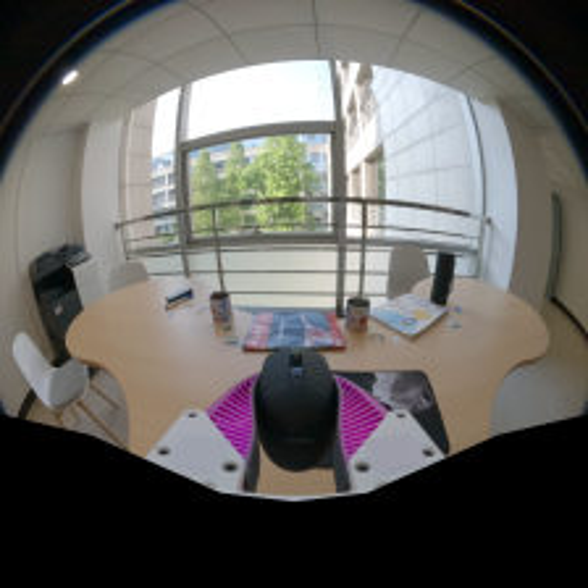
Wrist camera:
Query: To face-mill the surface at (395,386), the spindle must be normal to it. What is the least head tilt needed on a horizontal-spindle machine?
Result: Approx. 90 deg
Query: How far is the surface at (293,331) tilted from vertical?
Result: Approx. 89 deg
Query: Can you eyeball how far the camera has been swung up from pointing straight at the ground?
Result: Approx. 67 deg
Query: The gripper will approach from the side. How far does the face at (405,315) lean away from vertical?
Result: Approx. 88 deg
